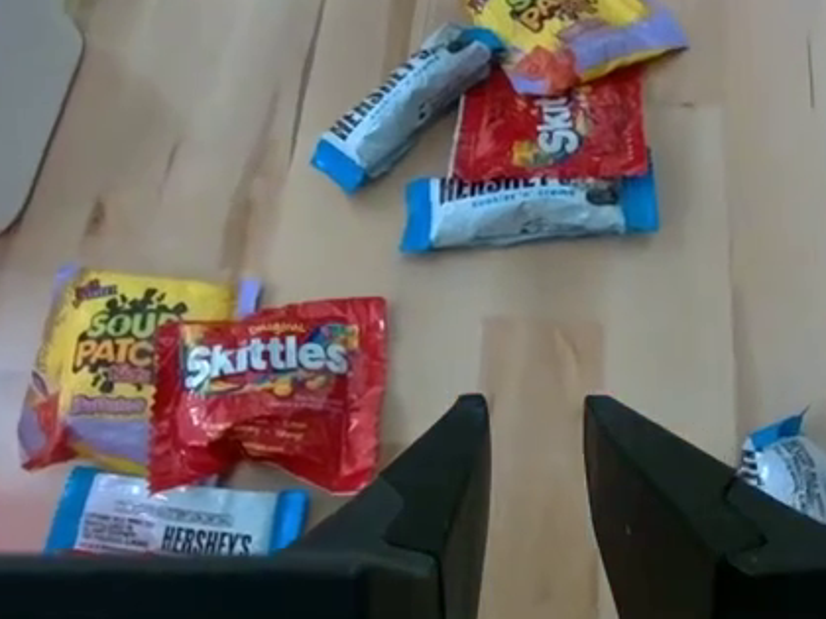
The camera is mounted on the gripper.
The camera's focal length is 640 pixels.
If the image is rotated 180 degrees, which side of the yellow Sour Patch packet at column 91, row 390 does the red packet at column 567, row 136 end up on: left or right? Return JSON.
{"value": "left"}
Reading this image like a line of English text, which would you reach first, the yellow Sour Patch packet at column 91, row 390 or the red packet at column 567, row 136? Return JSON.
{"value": "the yellow Sour Patch packet"}
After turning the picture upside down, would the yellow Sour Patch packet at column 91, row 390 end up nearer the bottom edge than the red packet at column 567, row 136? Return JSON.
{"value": "no"}
